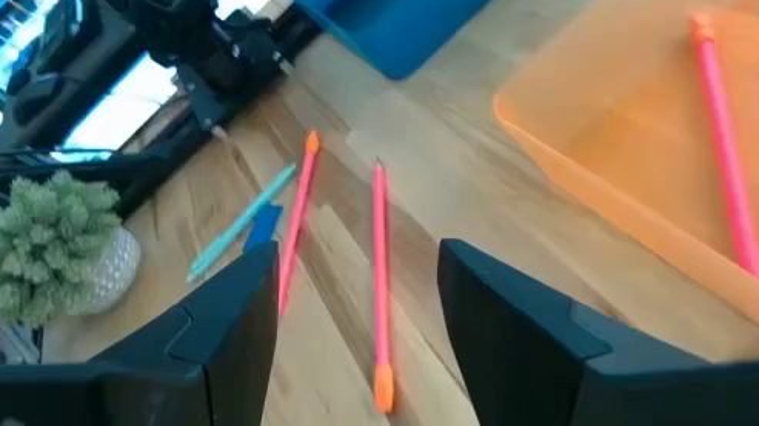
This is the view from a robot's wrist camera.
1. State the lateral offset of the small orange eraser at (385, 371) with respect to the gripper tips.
0.028 metres to the right
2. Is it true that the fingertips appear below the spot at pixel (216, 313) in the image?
No
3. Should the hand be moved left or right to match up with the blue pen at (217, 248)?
Left
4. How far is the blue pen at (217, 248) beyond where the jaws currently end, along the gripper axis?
0.310 metres
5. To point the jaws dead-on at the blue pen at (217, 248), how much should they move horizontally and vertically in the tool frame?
0.104 metres to the left; 0.169 metres down
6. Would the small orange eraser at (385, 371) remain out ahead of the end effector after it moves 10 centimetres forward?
Yes
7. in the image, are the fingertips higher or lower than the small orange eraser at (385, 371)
Higher
